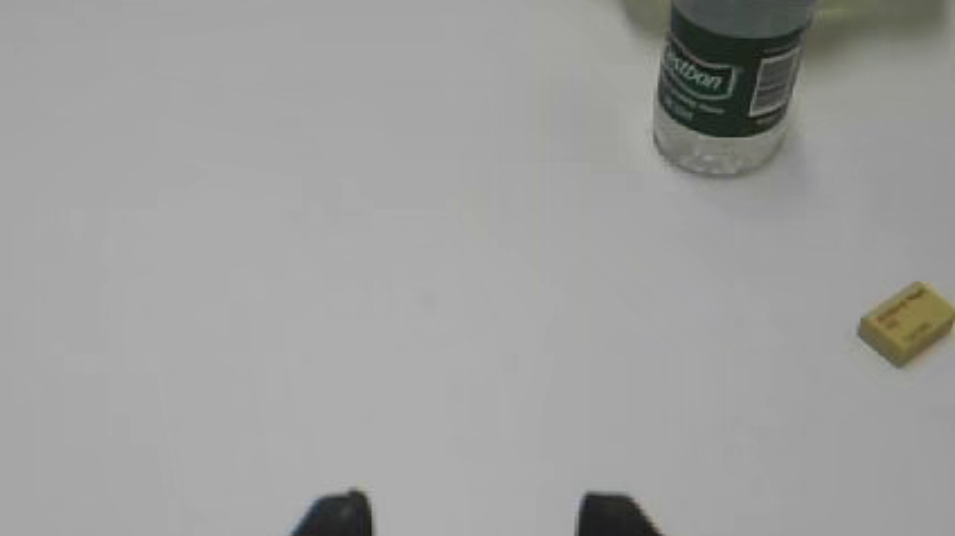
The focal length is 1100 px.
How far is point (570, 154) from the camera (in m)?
0.51
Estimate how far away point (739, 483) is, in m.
0.40
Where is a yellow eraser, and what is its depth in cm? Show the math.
Location: (913, 318)
Edges: (874, 347), (942, 299)
Span in pixels = √((942 - 874)² + (347 - 299)²) = 83 px
Real span ≈ 3.4 cm
Distance = focal length · real span / span in pixels = 1100 · 3.4 / 83 = 45.1 cm
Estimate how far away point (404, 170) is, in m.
0.51
